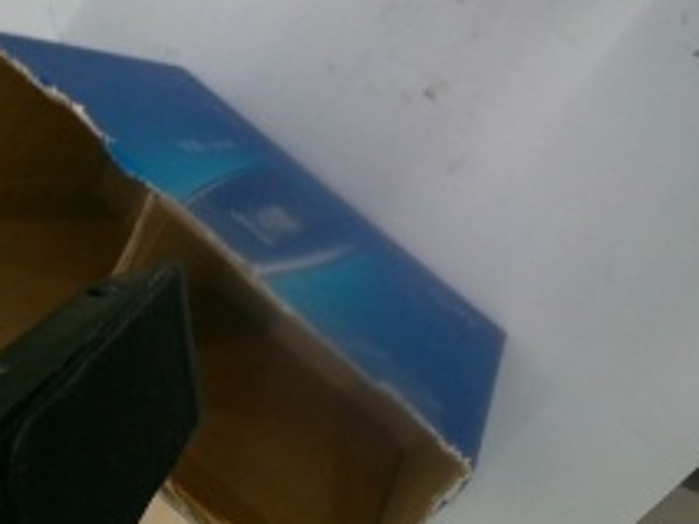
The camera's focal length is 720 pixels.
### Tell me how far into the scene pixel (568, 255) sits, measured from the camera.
approximately 39.3 cm

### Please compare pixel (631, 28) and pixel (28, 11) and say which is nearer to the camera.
pixel (631, 28)

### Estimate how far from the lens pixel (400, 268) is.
approximately 38.2 cm

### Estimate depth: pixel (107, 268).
approximately 39.8 cm

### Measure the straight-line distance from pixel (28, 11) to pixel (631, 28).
approximately 34.9 cm

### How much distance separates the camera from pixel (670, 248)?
approximately 37.7 cm

